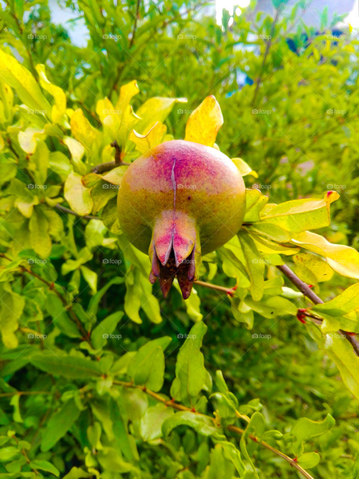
i need the depth for the green leaf at (190,367)
Options: 0.27 m | 0.51 m | 0.96 m
0.27 m

Which is closer to the camera if you compare the fruit calyx and the sunlit leaf at (205,122)?
Options: the sunlit leaf | the fruit calyx
the fruit calyx

i need the depth for the spot at pixel (212,115)
Options: 0.23 m | 0.41 m
0.23 m

Tell me the distance between the camera and the yellow-green leaf at (301,213).
Options: 0.43 m | 0.21 m
0.21 m

Tell me the distance between the camera and the spot at pixel (316,222).
Options: 0.20 m | 0.10 m | 0.14 m | 0.07 m
0.20 m

For this image, determine the depth of the spot at pixel (143,357).
Options: 0.19 m | 0.29 m
0.29 m

How far is the green leaf at (190,367) located from the fruit calyx at (175,252)?
Options: 0.12 m | 0.06 m
0.12 m

Say the depth of the spot at pixel (191,228).
Options: 0.10 m | 0.37 m | 0.19 m
0.19 m

